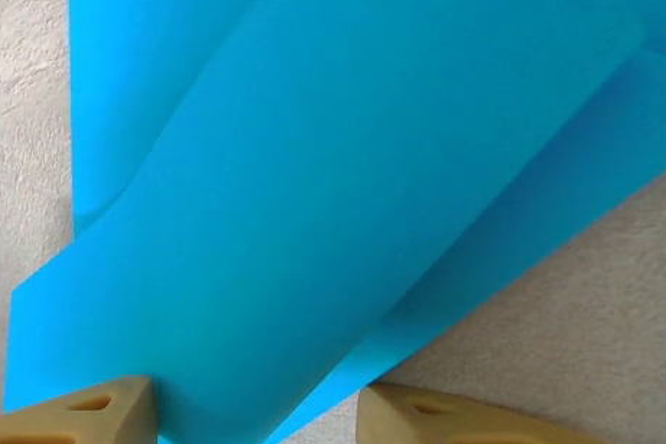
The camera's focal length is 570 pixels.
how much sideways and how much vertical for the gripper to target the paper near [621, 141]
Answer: 3.4 cm to the right / 5.3 cm up
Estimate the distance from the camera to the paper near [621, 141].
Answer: 5.4 cm
